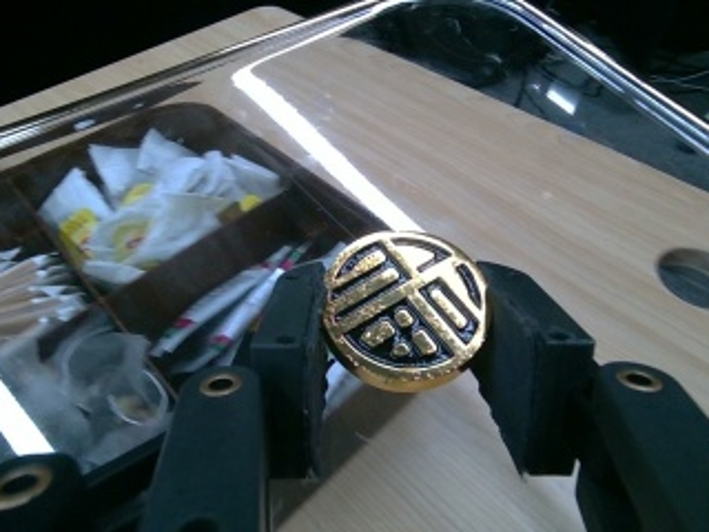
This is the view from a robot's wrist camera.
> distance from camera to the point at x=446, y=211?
341mm
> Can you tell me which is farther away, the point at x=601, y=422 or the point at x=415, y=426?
the point at x=415, y=426
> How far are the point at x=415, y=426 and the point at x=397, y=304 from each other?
167mm
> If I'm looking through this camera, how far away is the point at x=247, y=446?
55mm
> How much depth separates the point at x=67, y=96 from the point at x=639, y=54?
1006mm
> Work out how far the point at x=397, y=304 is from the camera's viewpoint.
93mm
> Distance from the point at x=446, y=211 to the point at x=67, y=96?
388mm
